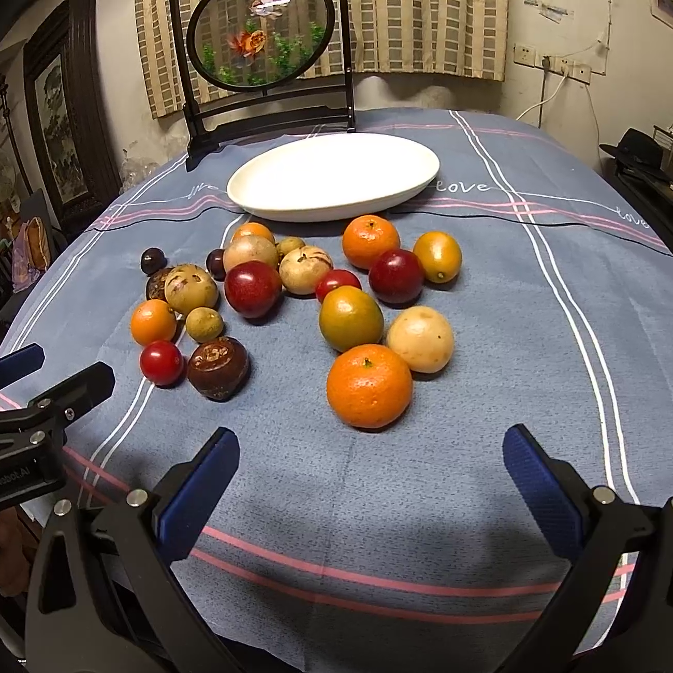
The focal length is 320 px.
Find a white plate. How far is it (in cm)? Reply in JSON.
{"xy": [340, 176], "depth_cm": 36.7}
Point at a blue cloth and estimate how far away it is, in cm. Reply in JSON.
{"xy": [349, 550], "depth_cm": 11.8}
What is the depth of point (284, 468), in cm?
14.8
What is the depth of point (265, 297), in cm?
20.2
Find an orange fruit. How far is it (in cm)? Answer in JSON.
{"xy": [369, 389], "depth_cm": 14.8}
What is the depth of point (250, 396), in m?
0.179
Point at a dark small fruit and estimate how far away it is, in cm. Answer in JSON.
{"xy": [219, 363], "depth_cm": 17.3}
